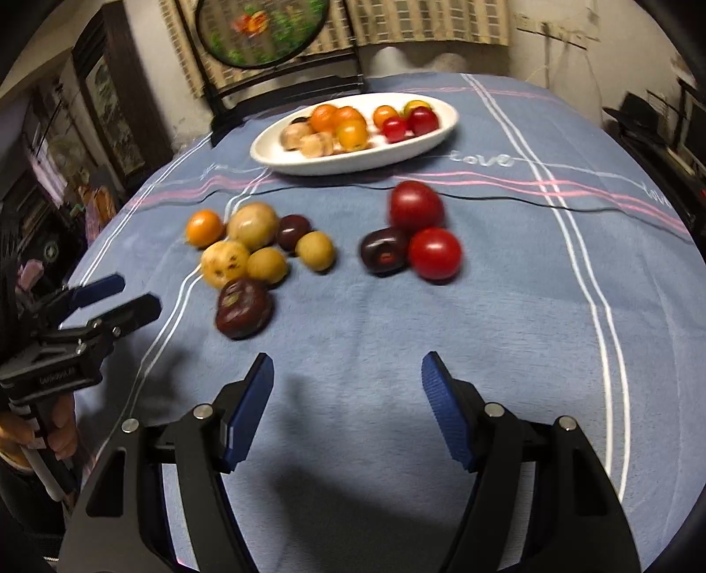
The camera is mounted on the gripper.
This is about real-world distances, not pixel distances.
the spot at x=543, y=285–the spot at x=432, y=366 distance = 10 centimetres
3D distance between the spot at x=457, y=233 and the spot at x=421, y=229 = 3 centimetres
which farther the spot at x=457, y=233 vs the spot at x=543, y=285 = The spot at x=457, y=233
